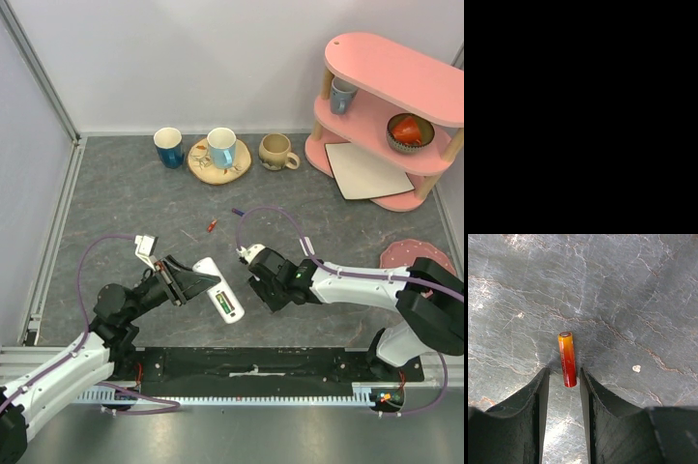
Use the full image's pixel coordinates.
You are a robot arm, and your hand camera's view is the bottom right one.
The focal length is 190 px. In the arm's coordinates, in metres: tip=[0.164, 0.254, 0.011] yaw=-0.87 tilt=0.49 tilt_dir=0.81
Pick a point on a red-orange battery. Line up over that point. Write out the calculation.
Red-orange battery: at (567, 359)
Where the gripper would land: (563, 372)
Error right in the picture ≈ 0.003 m
Error up in the picture ≈ 0.013 m
Picture right, in the arm's axes = (cos(yaw), sin(yaw)) = (cos(-0.87), sin(-0.87)) = (0.645, -0.764)
Picture up, in the arm's axes = (-sin(yaw), cos(yaw)) = (0.764, 0.645)
Move = error right × picture right + error up × picture up = 0.003 × (0.645, -0.764) + 0.013 × (0.764, 0.645) = (0.012, 0.006) m
New position = tip + move = (0.164, 0.254) + (0.012, 0.006) = (0.176, 0.260) m
Length of the move = √(0.012² + 0.006²) = 0.013 m
Lined up to begin with (within 0.02 m)? 0.013 < 0.02, so yes
